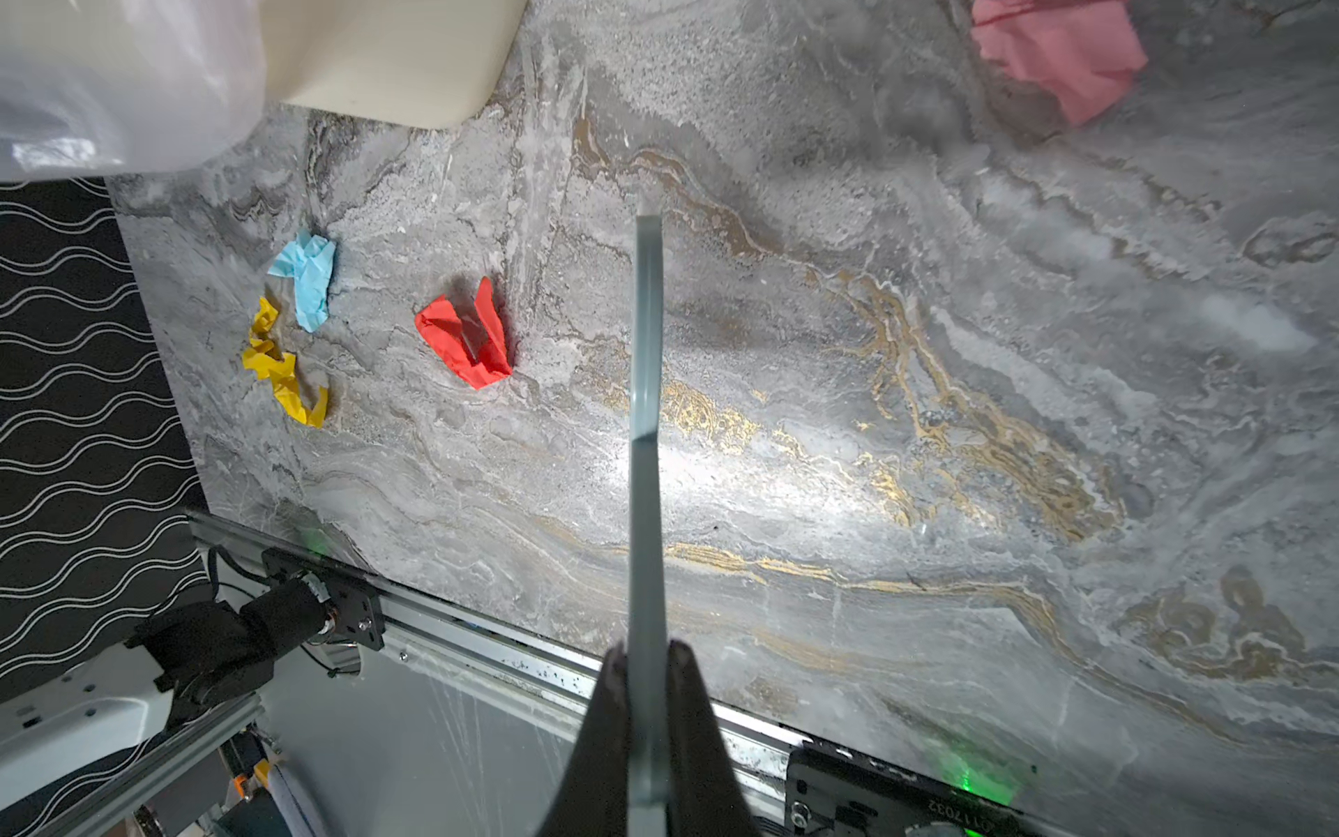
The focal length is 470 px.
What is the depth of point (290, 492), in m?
0.512
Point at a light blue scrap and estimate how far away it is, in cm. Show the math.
Position in the image: (304, 259)
Edges: (295, 313), (305, 231)
Size in pixels = sqrt((305 - 295)**2 + (313 - 231)**2) = 83 px
Physical size ~ 6.3 cm
Depth = focal length * physical size / size in pixels = 470 * 6.3 / 83 = 35.7 cm
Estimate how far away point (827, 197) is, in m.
0.216
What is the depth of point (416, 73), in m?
0.229
